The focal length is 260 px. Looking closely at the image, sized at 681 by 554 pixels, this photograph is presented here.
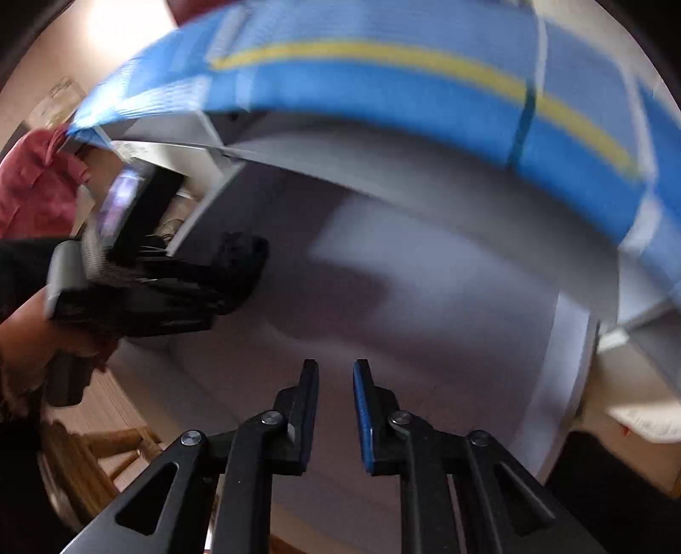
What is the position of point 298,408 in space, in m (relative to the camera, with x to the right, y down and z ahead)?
(-0.013, 0.040, 0.083)

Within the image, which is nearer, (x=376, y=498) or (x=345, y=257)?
(x=376, y=498)

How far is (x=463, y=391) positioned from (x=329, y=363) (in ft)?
0.488

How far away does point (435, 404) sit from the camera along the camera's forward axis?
24.1 cm

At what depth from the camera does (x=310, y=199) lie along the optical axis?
350mm

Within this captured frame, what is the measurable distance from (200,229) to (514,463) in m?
0.353

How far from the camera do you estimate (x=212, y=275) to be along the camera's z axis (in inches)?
8.28

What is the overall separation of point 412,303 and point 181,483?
0.271 meters

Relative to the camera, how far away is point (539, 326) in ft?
0.810

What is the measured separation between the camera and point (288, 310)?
297mm

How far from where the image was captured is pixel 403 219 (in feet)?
1.057

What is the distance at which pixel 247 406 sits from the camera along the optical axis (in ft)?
0.846

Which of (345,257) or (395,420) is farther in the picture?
(345,257)

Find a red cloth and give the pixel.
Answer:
(34, 188)

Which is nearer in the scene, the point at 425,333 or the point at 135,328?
the point at 135,328

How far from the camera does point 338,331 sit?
28.2 cm

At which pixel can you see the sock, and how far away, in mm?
[243,252], 219 mm

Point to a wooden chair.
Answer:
[107,448]

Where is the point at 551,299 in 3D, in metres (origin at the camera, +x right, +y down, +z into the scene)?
(0.282, 0.009, 0.254)

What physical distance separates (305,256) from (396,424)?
265 millimetres
